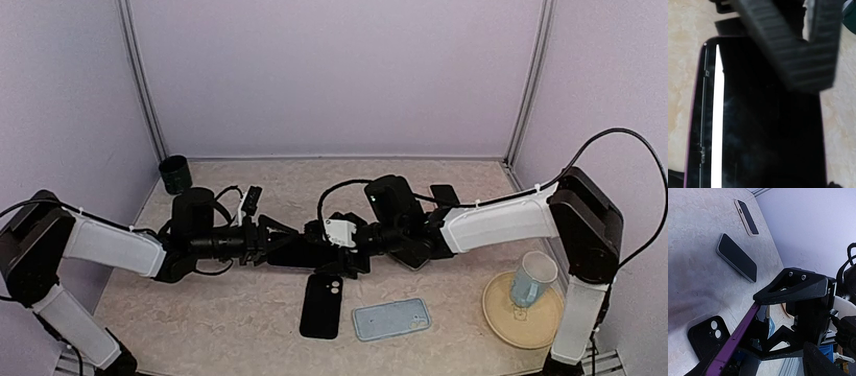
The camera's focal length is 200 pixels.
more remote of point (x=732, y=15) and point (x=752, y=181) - Point (x=732, y=15)
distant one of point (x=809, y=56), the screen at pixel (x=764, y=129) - The screen at pixel (x=764, y=129)
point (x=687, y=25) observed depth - 27.7 cm
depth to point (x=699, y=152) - 9.5 cm
